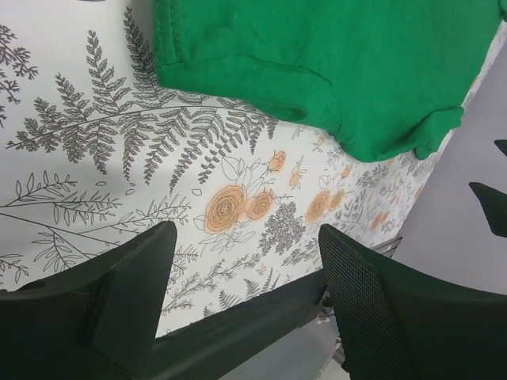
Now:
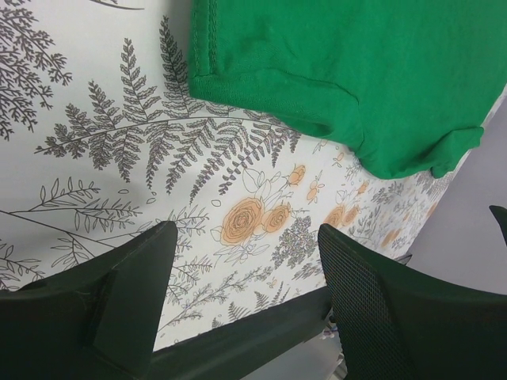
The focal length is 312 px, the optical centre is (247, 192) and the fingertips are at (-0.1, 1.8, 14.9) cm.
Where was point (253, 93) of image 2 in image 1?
[223, 80]
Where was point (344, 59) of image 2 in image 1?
[313, 43]
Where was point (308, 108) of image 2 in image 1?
[280, 92]
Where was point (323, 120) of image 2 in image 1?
[297, 104]
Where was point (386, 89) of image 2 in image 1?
[360, 71]
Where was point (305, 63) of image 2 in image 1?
[274, 49]
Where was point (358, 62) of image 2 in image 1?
[329, 46]
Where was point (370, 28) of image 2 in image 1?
[338, 12]
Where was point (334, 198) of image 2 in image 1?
[318, 183]
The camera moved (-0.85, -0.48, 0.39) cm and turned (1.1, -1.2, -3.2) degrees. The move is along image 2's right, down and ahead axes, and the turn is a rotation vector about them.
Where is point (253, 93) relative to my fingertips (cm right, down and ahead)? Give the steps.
Match in image 1: (223, 80)
Lens distortion: small
Without the rotation = (223, 80) rotated by (-1.1, 1.2, 3.2) degrees = (236, 86)
Parallax in x = 236 - 253 = -17 px
Pixels from centre = 236 - 247 = -11 px
Depth = (focal length * move right - pixels from centre * move ahead) / parallax = (312 * (-0.85) - (-11) * 0.39) / (-17) = (-265.2 - (-4.29)) / (-17) = -260.91 / (-17) = 15.3 cm
Right of the camera = (x - centre x) * depth / focal length = (253 - 247) * 15.3 / 312 = 0.3 cm
Down from the camera = (y - centre y) * depth / focal length = (93 - 192) * 15.3 / 312 = -4.9 cm
From the fingertips = (right, down, depth) - fingertips = (0.3, -4.9, 15.3) - (-0.1, 1.8, 14.9) = (0.4, -6.7, 0.4) cm
Is that point where the fingertips would close? no
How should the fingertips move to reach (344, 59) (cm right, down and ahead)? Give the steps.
Match in image 1: (313, 43)
Lens distortion: small
Without the rotation = (313, 43) rotated by (-1.1, 1.2, 3.2) degrees = (327, 54)
Parallax in x = 327 - 344 = -17 px
Pixels from centre = 327 - 247 = 80 px
Depth = (focal length * move right - pixels from centre * move ahead) / parallax = (312 * (-0.85) - 80 * 0.39) / (-17) = (-265.2 - 31.2) / (-17) = -296.4 / (-17) = 17.4 cm
Right of the camera = (x - centre x) * depth / focal length = (344 - 247) * 17.4 / 312 = 5.4 cm
Down from the camera = (y - centre y) * depth / focal length = (59 - 192) * 17.4 / 312 = -7.4 cm
From the fingertips = (right, down, depth) - fingertips = (5.4, -7.4, 17.4) - (-0.1, 1.8, 14.9) = (5.5, -9.2, 2.5) cm
Is that point where the fingertips would close? no
